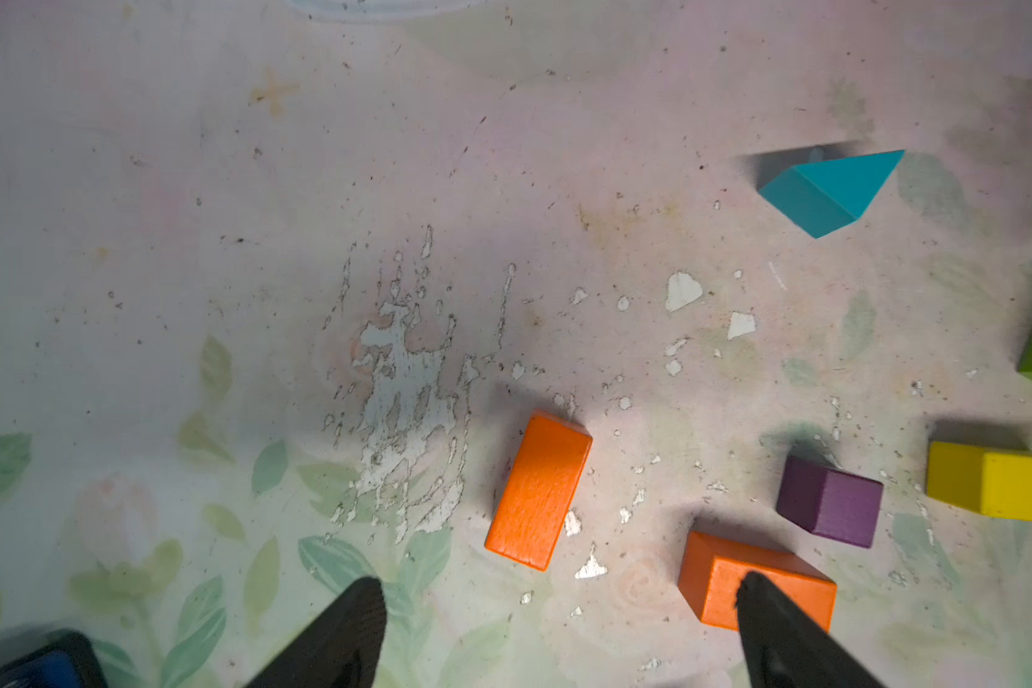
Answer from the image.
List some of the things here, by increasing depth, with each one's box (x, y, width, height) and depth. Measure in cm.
- orange block: [485, 410, 107, 161]; 17.7 cm
- orange block: [678, 532, 159, 99]; 18.2 cm
- purple cube: [776, 456, 107, 92]; 18.4 cm
- teal triangular block: [793, 151, 112, 69]; 18.8 cm

